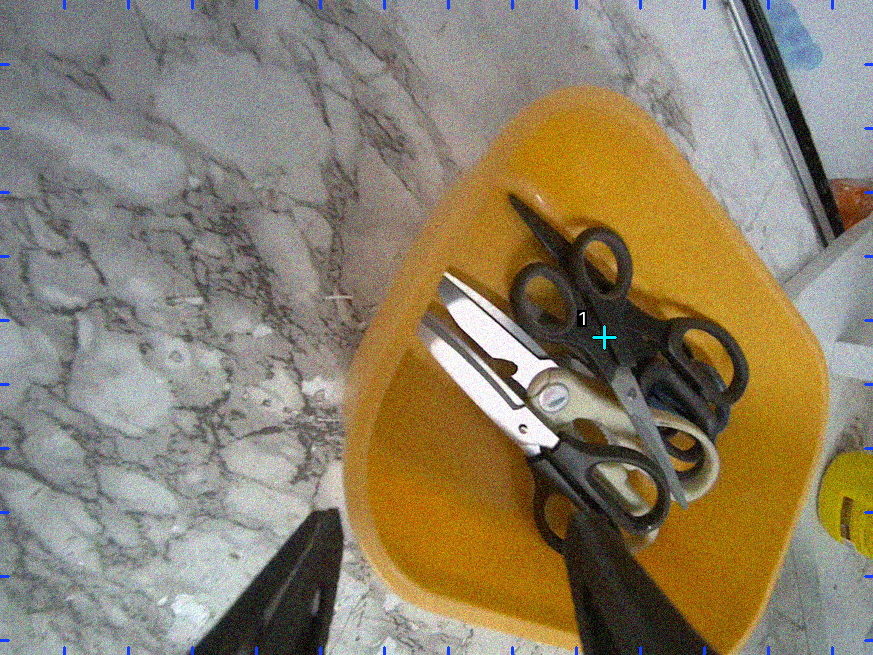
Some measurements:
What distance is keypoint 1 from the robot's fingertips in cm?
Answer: 11.0 centimetres
